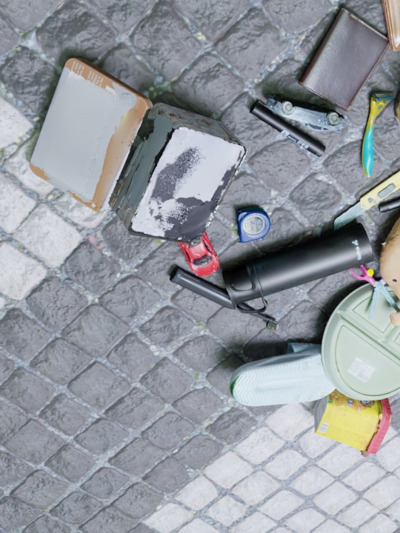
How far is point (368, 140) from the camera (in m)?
1.03
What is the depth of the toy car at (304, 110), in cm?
99.4
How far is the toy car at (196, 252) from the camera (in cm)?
107.9
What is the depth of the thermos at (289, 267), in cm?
111.9
